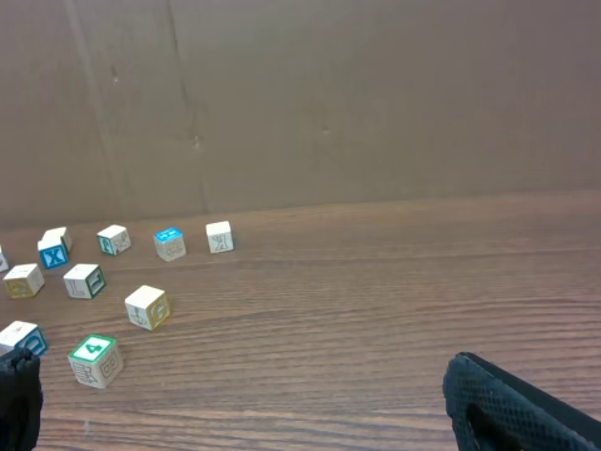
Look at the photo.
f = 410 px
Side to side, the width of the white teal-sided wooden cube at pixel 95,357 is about 46 millimetres.
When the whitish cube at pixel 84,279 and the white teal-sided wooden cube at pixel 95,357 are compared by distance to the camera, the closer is the white teal-sided wooden cube.
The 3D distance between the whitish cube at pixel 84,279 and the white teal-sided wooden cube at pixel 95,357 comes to 146 millimetres.
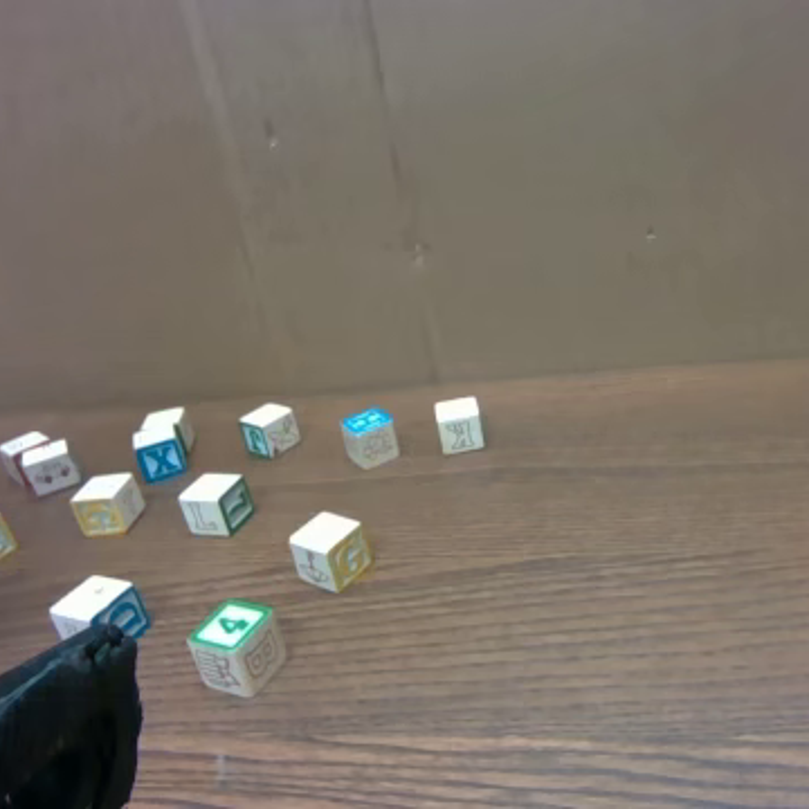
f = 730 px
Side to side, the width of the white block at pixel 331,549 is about 45 millimetres.
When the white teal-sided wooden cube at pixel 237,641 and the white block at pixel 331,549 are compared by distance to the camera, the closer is the white teal-sided wooden cube.
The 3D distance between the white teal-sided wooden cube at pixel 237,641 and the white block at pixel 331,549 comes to 73 millimetres.
